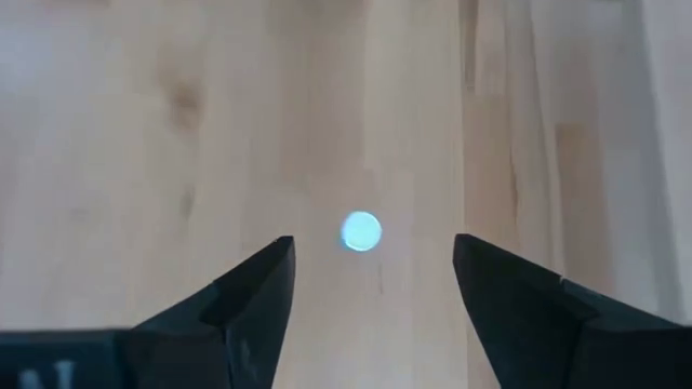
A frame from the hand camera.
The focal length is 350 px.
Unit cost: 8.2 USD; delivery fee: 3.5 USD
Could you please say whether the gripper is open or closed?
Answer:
The gripper is open.
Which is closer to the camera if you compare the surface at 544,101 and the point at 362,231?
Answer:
point at 362,231
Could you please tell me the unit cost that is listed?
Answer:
The unit cost is 8.2 USD.
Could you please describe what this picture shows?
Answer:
A small, round, pale blue object lies on a light wooden surface, with two dark gripper fingers reaching in from the bottom left and bottom right.
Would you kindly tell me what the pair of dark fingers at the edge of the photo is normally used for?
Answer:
They are normally used for gripping and picking up objects.
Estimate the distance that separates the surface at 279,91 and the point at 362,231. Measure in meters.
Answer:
0.159
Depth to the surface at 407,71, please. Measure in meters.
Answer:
0.331
